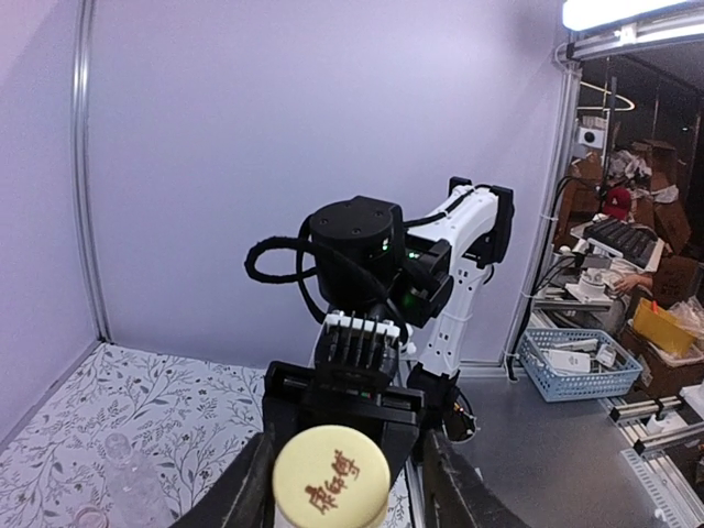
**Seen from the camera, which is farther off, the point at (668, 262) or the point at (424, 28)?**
The point at (668, 262)

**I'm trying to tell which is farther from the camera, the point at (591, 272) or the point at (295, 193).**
The point at (591, 272)

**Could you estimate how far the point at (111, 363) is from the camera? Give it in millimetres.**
707 mm

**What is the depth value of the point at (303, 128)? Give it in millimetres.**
678 mm

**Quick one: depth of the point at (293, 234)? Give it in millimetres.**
749 mm

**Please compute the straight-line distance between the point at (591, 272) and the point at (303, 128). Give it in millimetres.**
1175 mm

